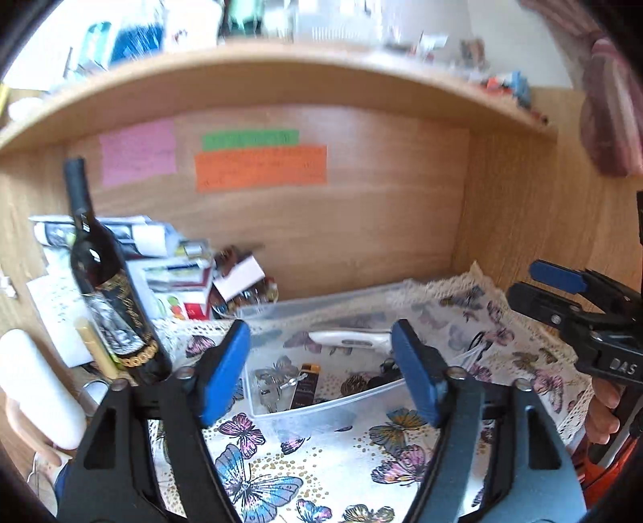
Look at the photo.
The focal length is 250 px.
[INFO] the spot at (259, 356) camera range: 31.2 centimeters.
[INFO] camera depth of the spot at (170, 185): 31.9 centimeters.
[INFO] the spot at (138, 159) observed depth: 28.1 centimeters.
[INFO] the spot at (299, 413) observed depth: 17.2 centimeters.
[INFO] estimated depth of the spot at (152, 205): 32.3 centimeters.
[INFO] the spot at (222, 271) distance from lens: 32.7 centimeters.
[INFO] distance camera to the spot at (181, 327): 29.4 centimeters.
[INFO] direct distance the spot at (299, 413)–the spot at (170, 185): 35.6 centimeters.
